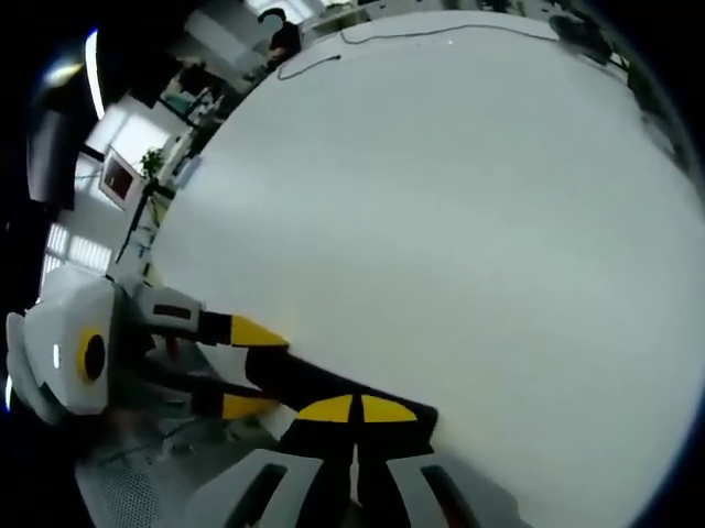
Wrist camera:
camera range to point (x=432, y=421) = 4.1 inches
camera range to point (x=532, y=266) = 4.4 inches
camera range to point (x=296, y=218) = 8.4 inches
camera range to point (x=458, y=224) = 5.5 inches
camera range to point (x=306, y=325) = 6.8 inches
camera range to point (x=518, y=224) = 4.8 inches
